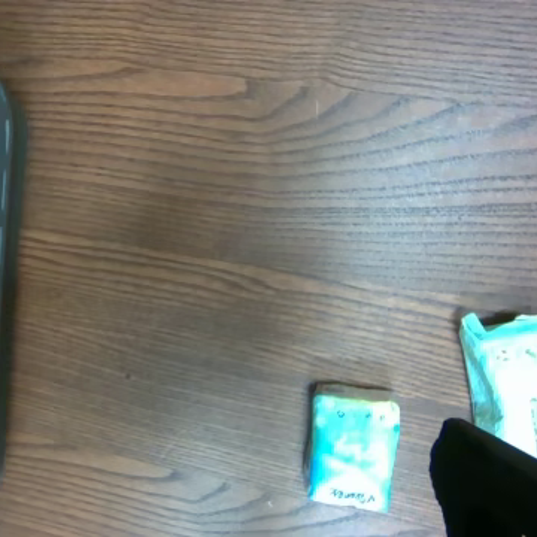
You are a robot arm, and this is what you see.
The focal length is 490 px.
[INFO] breadth of the teal packet seen at (354, 433): 2.0 inches
[INFO] the teal packet seen at (354, 433) size along longest axis: 3.0 inches
[INFO] estimated depth of the teal packet seen at (354, 433): 12.0 inches
